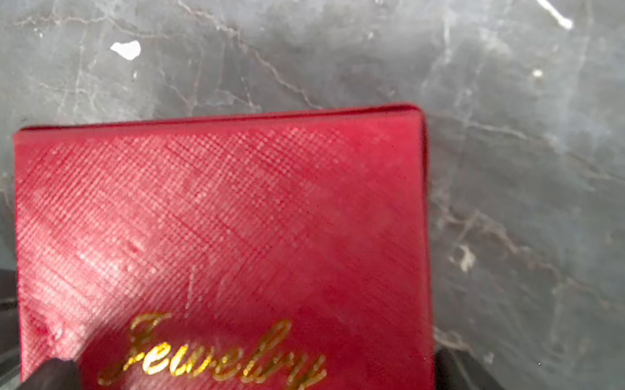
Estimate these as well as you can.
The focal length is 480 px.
Is it the case that the spot at pixel (266, 200) is closer to the camera than the spot at pixel (573, 171)?
Options: No | Yes
Yes
What is the distance between the camera and the spot at pixel (394, 4)?
Options: 19.5 cm | 31.7 cm | 12.0 cm | 51.6 cm
12.0 cm
Checking: how far is the spot at pixel (532, 83) from my camera right now?
Options: 11.4 cm | 8.1 cm
11.4 cm
which of the spot at pixel (377, 43) and the spot at pixel (130, 323) does the camera see from farther away
Options: the spot at pixel (130, 323) | the spot at pixel (377, 43)
the spot at pixel (377, 43)
Estimate the camera's range to the spot at pixel (600, 74).
Options: 11.0 cm | 5.9 cm
11.0 cm
